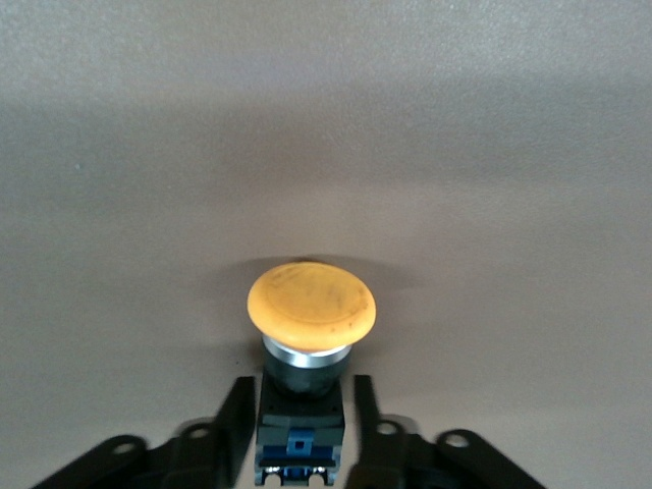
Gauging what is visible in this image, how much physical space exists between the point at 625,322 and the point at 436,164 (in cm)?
11.2

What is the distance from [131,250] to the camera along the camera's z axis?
0.13 metres

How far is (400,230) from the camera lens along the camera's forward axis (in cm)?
13.8

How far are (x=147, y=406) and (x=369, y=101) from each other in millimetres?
145

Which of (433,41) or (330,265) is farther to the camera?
(330,265)

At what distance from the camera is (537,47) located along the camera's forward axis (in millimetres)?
118

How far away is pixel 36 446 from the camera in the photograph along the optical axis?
0.16m

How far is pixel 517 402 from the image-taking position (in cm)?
17.8

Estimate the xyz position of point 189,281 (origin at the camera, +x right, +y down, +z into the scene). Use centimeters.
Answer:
(-4.9, 1.2, 13.9)

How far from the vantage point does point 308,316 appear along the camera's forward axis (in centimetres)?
11.4

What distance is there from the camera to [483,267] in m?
0.15

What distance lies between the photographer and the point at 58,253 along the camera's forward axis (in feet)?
0.43

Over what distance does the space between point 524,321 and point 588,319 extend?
0.092 ft

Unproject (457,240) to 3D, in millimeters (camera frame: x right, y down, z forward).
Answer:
(46, -3, 142)

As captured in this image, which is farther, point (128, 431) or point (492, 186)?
point (128, 431)

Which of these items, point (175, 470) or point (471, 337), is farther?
point (471, 337)

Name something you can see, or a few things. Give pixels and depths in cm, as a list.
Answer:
- yellow-capped button (311, 306): 11.6 cm

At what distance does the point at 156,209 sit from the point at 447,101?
0.10 m
